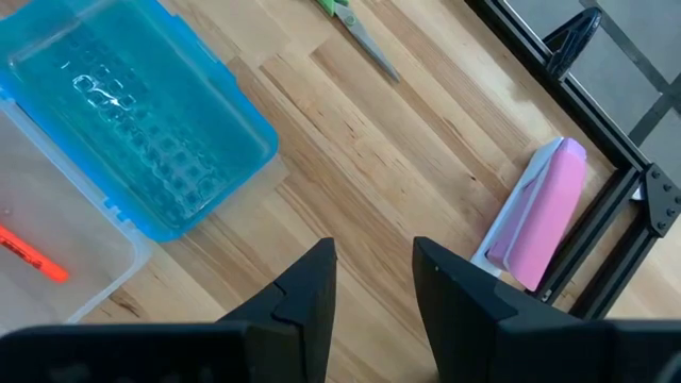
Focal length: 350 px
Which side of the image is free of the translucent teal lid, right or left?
right
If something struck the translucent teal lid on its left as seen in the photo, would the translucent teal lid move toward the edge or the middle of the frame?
the middle
